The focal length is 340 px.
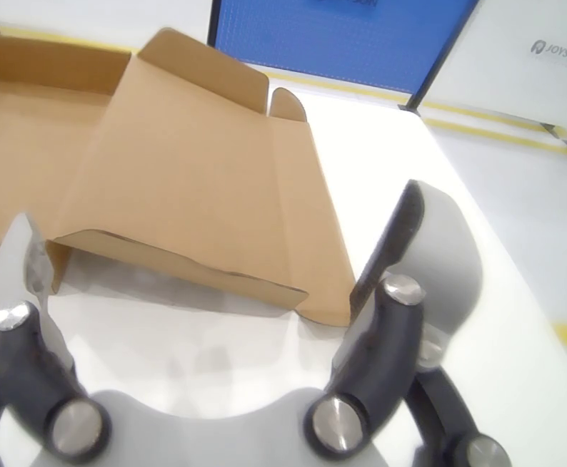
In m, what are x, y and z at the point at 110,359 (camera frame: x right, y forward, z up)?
(-0.126, 0.241, -0.094)

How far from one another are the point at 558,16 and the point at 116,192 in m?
3.023

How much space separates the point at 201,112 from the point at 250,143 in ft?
0.237

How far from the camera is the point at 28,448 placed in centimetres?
19.3

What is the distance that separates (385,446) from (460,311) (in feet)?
0.754

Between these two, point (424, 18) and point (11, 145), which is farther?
point (424, 18)

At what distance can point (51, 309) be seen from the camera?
24.7 centimetres

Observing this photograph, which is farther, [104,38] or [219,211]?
[104,38]

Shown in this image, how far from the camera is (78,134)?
0.370 m

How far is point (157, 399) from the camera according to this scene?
237 millimetres

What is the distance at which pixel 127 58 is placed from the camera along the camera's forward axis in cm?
40.5

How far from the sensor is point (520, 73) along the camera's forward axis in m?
2.524

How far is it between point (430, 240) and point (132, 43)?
2.530m

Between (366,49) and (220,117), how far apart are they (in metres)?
2.207

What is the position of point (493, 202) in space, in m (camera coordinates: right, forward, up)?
(1.148, 2.109, 0.173)

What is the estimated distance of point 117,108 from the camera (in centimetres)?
32.2

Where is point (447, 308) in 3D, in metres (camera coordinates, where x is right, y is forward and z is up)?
(0.035, 0.085, -0.016)

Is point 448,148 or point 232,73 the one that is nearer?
point 232,73

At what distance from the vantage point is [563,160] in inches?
107.94

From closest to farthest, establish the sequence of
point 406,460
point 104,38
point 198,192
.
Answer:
point 406,460, point 198,192, point 104,38

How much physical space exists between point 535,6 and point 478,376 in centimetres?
275.5

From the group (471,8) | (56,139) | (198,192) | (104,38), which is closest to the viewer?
(198,192)

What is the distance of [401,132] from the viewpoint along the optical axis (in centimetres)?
57.9
